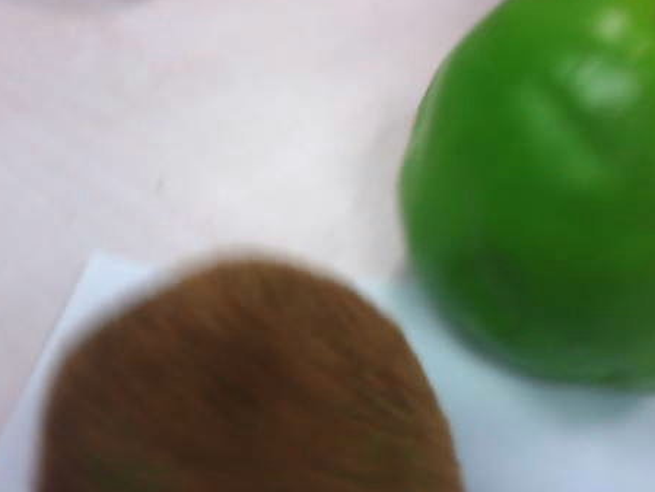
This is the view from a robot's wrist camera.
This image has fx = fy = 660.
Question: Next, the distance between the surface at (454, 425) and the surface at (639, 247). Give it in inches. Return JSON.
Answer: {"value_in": 1.9}

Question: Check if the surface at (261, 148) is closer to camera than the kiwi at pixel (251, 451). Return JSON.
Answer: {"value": false}

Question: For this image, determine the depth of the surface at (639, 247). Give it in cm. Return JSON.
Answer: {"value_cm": 9.7}

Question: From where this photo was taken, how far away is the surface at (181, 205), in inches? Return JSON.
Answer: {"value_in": 6.3}

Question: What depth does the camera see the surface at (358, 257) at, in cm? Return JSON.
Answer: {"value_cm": 15.3}

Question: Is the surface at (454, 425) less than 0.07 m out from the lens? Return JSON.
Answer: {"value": false}

